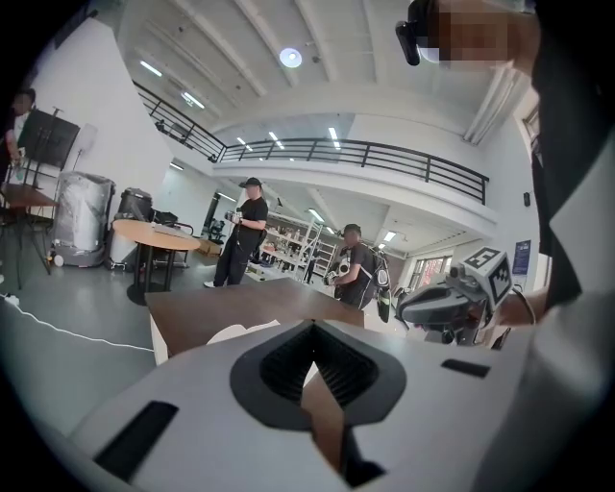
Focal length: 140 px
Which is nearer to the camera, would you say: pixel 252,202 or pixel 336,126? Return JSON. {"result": "pixel 252,202"}
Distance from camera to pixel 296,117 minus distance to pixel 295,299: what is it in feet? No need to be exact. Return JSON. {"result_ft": 12}
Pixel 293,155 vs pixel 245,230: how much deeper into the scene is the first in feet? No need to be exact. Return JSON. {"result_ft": 5}
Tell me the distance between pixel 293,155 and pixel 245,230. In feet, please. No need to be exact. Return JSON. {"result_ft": 9}
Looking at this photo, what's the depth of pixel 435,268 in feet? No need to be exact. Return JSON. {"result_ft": 12}
